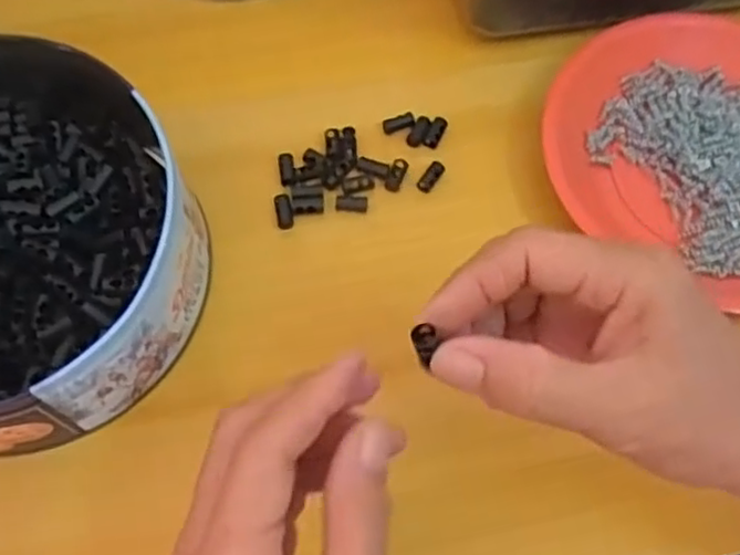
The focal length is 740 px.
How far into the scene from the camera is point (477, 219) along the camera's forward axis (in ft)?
1.359

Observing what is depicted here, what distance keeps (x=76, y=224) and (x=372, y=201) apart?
0.509ft

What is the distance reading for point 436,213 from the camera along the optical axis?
1.361 ft

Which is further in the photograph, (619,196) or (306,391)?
(619,196)

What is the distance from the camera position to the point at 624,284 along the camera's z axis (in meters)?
0.234

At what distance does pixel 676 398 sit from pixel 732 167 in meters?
0.238

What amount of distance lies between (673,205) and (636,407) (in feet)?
0.721

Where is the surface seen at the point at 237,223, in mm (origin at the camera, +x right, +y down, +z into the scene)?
(-72, -29, 399)

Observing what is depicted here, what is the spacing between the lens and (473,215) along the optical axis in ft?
1.361

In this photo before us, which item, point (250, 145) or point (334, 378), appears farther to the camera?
point (250, 145)

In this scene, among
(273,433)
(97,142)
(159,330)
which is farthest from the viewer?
(97,142)

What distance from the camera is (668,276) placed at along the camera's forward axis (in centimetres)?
23.5

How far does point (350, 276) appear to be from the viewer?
407 mm

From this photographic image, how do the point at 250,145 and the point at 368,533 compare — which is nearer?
the point at 368,533

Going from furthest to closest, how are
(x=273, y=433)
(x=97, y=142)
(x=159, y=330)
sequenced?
(x=97, y=142)
(x=159, y=330)
(x=273, y=433)

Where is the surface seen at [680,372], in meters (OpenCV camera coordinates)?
(0.097, 0.029, 0.229)

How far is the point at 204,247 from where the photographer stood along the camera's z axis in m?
0.373

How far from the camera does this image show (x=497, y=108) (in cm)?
43.8

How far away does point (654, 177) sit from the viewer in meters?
0.422

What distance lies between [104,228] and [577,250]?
0.240 meters

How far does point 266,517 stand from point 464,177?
0.255m

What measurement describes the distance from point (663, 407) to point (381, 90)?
272 millimetres

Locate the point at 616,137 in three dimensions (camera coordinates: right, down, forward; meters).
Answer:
(0.145, -0.082, 0.432)
